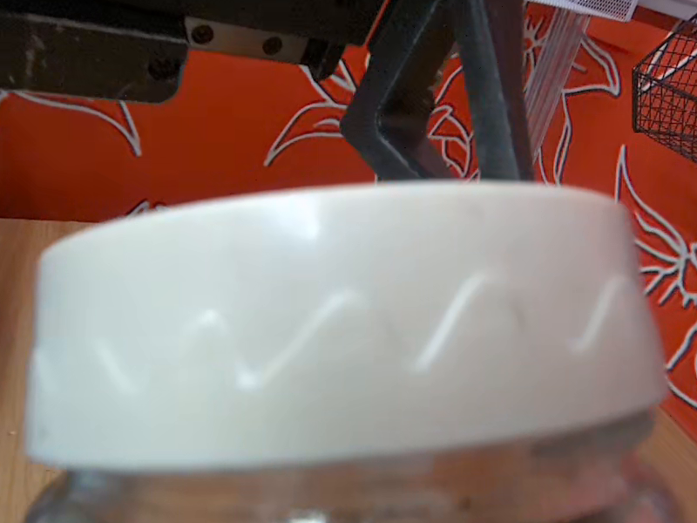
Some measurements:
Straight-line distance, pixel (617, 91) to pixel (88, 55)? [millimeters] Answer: 796 mm
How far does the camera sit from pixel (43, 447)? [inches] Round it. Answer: 3 in
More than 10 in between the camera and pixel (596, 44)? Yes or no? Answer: Yes
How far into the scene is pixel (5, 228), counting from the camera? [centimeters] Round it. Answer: 65 cm
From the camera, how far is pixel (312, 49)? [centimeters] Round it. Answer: 16 cm
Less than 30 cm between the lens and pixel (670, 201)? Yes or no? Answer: No
